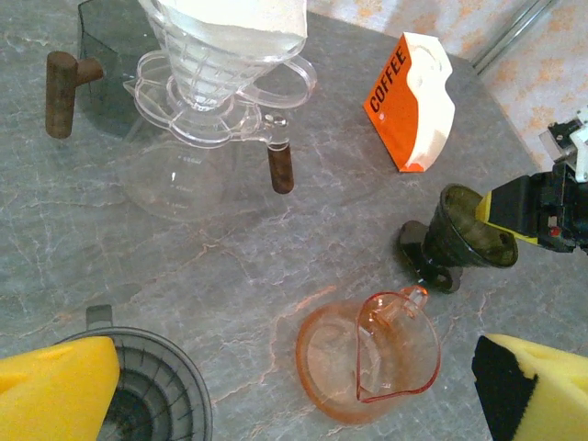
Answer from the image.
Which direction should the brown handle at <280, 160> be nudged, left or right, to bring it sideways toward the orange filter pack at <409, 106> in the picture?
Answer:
Right
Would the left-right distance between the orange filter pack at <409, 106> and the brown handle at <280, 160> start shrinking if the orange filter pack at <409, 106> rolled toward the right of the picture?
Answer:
No
